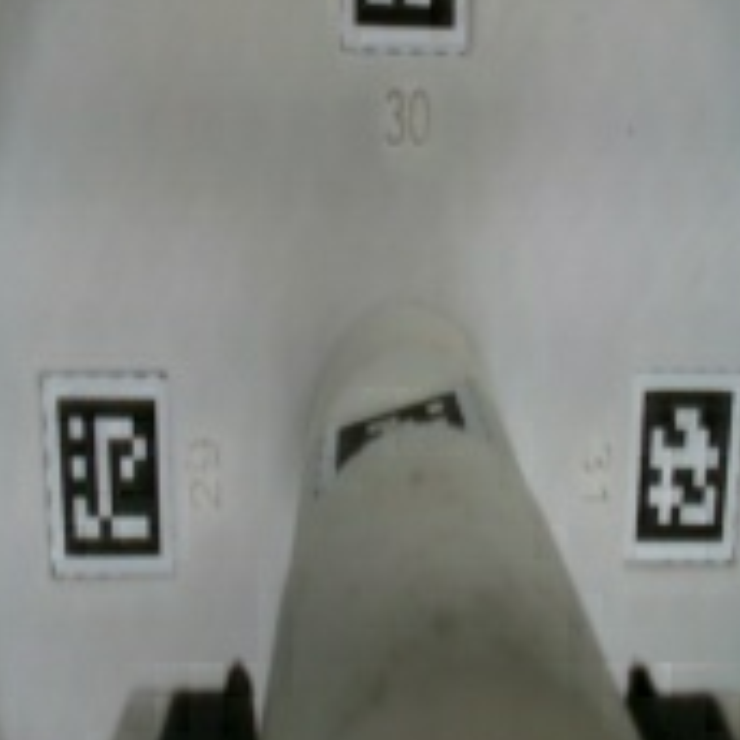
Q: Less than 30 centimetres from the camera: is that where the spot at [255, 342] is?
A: yep
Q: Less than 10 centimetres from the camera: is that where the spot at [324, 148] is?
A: nope
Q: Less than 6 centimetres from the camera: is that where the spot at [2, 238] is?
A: nope
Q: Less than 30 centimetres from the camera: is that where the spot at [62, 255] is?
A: yep
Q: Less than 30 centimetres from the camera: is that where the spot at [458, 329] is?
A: yep
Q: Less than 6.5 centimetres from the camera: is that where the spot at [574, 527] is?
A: nope
